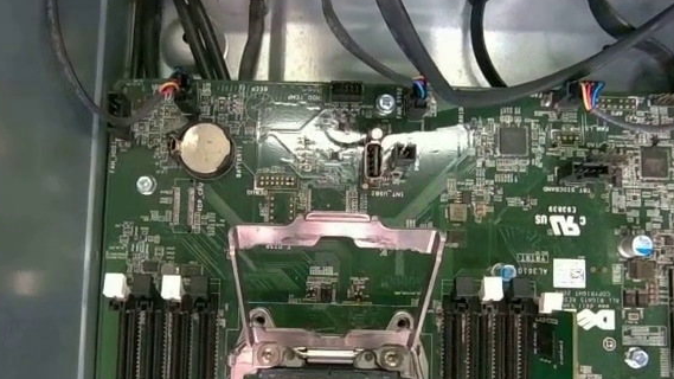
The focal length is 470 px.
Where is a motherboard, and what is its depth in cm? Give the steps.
Position in the image: (515, 238)
Edges: (105, 295), (671, 312)
Apparent size = √((671 - 105)² + (312 - 295)²) = 566 px
Physical size ≈ 21.6 cm
Distance = focal length × physical size / apparent size = 470 × 21.6 / 566 = 17.9 cm
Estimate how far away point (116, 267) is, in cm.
18.3
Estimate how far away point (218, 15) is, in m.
0.21
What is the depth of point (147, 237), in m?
0.18
